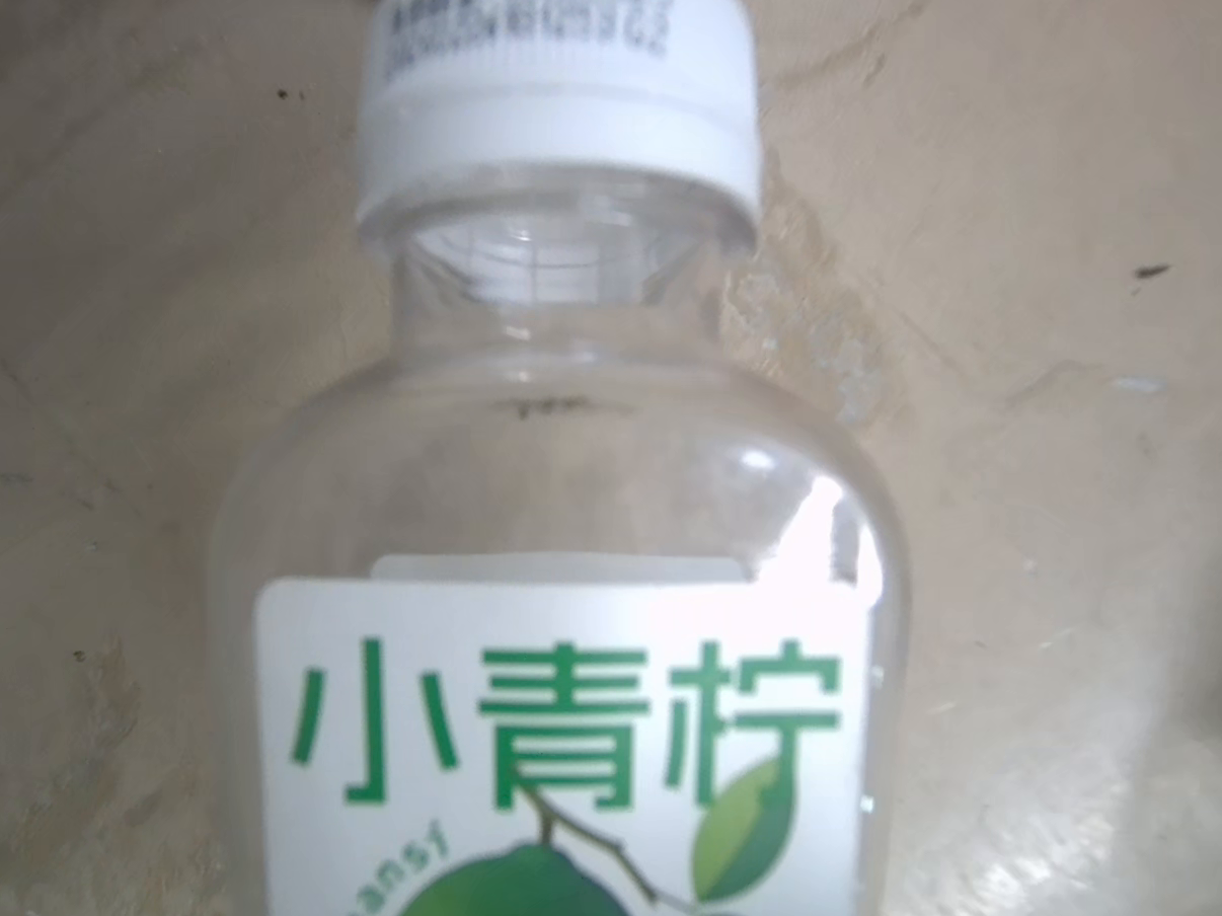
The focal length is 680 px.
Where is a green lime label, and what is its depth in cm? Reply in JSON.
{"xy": [559, 770], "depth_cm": 5.6}
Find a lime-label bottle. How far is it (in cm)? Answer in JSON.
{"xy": [559, 601], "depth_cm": 5.4}
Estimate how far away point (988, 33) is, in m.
0.145
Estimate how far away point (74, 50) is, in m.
0.169
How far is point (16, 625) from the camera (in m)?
0.169
